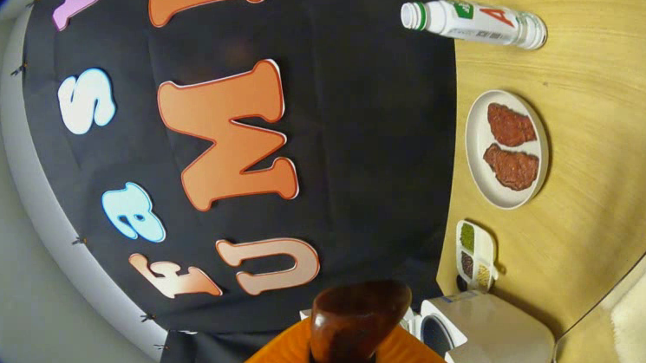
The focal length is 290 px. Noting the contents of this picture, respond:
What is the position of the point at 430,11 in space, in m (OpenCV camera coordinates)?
(0.112, -0.210, 0.231)

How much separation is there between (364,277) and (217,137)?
686 millimetres

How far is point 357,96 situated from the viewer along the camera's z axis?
22.75 inches

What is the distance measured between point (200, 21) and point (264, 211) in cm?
56.3

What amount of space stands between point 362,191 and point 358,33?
0.433m

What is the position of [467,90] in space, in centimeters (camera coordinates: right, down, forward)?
(28.6, -21.0, 47.6)

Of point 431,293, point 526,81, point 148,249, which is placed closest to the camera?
point 526,81

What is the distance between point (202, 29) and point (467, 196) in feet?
2.370

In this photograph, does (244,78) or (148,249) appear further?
(148,249)

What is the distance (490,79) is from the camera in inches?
15.48

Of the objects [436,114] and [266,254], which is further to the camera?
[266,254]

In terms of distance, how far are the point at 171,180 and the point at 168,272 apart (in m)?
0.419

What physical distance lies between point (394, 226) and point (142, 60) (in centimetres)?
84.8

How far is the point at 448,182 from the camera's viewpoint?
0.711 m

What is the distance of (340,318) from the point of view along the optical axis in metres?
0.076

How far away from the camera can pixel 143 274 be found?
0.816 m

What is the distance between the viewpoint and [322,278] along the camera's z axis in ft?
2.868

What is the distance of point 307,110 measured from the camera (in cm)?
59.0

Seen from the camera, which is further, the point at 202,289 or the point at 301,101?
the point at 202,289

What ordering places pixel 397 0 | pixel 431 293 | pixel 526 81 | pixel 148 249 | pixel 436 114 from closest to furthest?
pixel 526 81 < pixel 397 0 < pixel 436 114 < pixel 148 249 < pixel 431 293

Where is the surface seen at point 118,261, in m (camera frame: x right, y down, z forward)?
(-0.776, 0.327, 0.794)

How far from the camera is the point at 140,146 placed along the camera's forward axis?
23.88 inches

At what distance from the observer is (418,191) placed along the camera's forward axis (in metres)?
0.722
